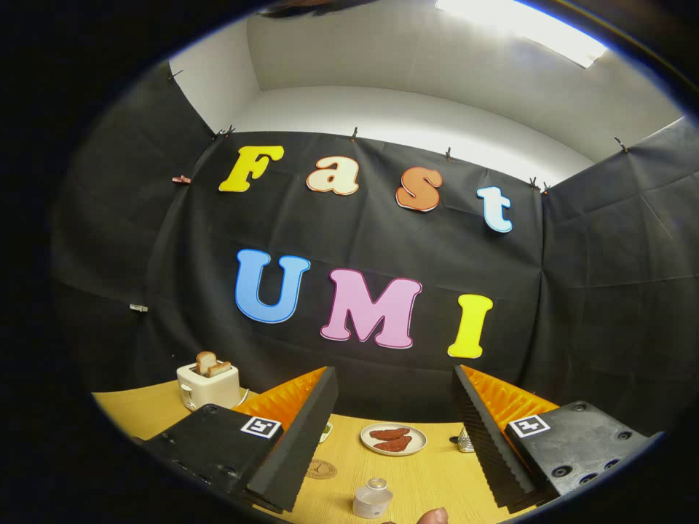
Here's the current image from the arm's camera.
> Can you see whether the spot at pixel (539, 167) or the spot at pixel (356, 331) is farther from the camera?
spot at pixel (539, 167)
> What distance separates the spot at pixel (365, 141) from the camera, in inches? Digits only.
42.7
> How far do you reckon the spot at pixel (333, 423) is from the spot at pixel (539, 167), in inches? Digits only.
83.1
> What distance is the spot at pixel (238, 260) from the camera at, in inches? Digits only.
36.8
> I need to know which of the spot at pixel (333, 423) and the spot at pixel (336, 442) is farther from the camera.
spot at pixel (333, 423)
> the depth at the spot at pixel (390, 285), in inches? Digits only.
34.1
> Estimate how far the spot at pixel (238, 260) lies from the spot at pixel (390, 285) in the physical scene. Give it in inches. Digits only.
25.1
